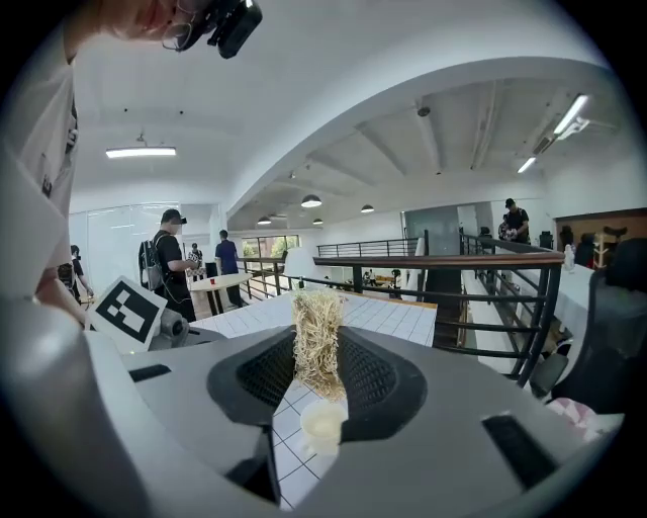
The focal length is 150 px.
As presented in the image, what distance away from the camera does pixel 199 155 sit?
2.675 meters

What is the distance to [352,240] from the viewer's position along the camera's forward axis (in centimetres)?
716.6

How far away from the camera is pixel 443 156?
136.69 inches

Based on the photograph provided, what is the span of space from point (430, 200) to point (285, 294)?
6193 millimetres

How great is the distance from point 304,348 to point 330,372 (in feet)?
0.091

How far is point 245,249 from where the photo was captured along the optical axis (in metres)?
6.115

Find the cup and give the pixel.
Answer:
[324,425]

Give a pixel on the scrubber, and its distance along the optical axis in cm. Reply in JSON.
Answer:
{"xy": [318, 343], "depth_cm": 10.2}

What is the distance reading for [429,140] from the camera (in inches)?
106.54

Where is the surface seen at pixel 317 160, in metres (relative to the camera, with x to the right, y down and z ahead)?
(-0.047, -2.622, 3.893)

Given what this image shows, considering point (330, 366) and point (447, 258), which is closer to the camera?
point (330, 366)

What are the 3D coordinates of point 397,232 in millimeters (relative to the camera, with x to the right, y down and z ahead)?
(3238, -908, 5906)

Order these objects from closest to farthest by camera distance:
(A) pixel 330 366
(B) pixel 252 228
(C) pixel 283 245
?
1. (A) pixel 330 366
2. (B) pixel 252 228
3. (C) pixel 283 245

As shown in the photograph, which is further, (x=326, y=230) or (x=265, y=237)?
(x=326, y=230)

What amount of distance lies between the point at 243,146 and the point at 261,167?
4.066 feet

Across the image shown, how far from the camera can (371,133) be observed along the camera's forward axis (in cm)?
301.0

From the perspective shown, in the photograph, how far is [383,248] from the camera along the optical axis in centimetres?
640.1

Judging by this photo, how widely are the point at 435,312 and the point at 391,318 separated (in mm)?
231

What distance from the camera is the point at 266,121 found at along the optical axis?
5.945 feet
